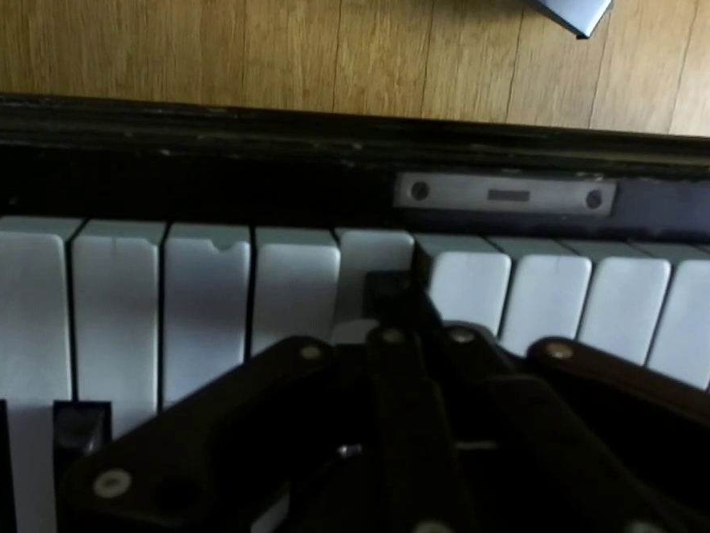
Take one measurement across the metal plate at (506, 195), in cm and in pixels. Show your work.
True size ≈ 6.8 cm
Edge pixels: (396, 189), (613, 199)
Size in pixels = sqrt((613 - 396)^2 + (199 - 189)^2) = 217 px
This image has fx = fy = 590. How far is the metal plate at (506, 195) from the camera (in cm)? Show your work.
Depth = focal length * true size / size in pixels = 590 * 6.8 / 217 = 18.5 cm
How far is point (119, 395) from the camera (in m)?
0.163
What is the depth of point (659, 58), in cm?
91.4
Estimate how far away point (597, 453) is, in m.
0.084
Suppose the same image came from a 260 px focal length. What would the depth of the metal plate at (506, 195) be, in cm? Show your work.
Depth = focal length * true size / size in pixels = 260 * 6.8 / 217 = 8.1 cm
